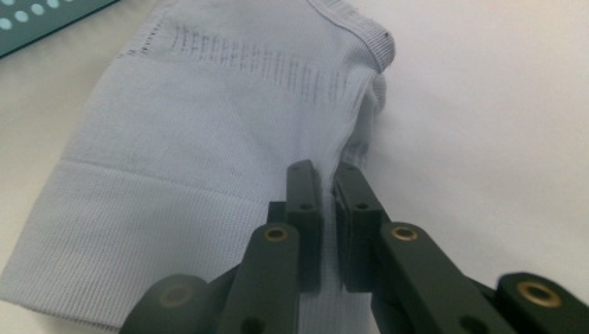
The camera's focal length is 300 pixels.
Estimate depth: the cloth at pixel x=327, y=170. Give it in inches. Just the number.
4.2
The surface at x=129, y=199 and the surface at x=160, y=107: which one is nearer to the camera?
surface at x=129, y=199
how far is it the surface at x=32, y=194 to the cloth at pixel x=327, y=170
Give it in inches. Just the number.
7.6
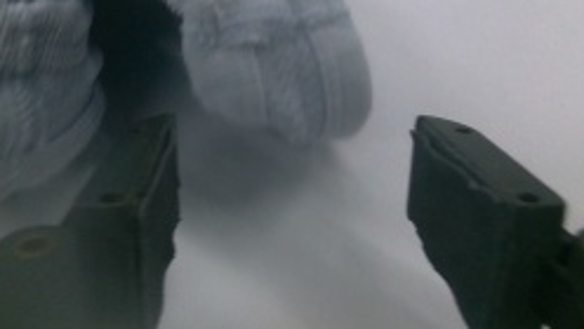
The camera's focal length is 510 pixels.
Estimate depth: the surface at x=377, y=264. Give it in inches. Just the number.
5.2
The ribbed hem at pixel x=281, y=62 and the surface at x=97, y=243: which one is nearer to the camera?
surface at x=97, y=243
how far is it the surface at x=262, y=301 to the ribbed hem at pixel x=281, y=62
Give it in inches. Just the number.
2.3
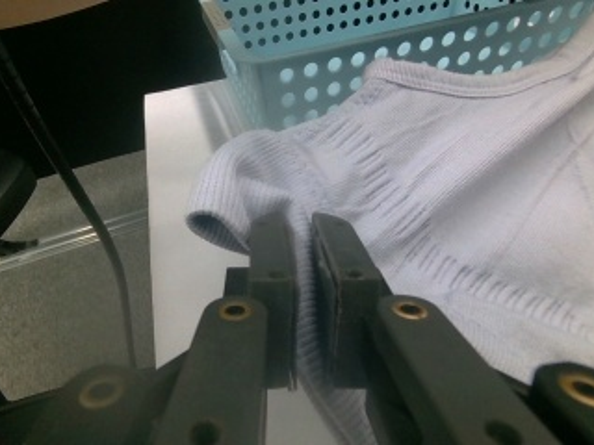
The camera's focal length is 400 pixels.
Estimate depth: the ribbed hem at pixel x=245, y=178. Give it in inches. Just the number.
5.1
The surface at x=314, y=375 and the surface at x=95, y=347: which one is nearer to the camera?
surface at x=314, y=375
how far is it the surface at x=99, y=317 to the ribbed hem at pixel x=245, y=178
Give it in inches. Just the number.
47.3
